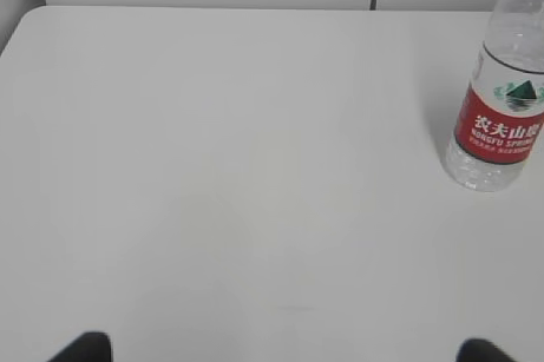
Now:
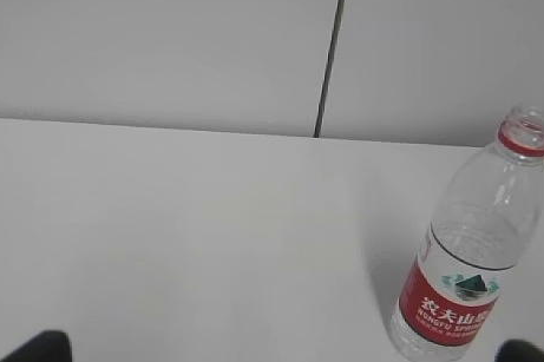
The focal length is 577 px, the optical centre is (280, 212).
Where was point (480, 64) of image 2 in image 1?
out of view
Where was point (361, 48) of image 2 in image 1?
out of view
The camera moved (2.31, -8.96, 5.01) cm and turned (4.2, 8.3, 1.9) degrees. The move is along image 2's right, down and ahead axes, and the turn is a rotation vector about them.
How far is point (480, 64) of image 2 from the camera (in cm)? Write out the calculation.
In image 1: out of view, so can't triangulate
Depth by eye ~ 61.3 cm
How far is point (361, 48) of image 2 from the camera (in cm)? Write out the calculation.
In image 1: out of view, so can't triangulate
Depth by eye ~ 59.2 cm
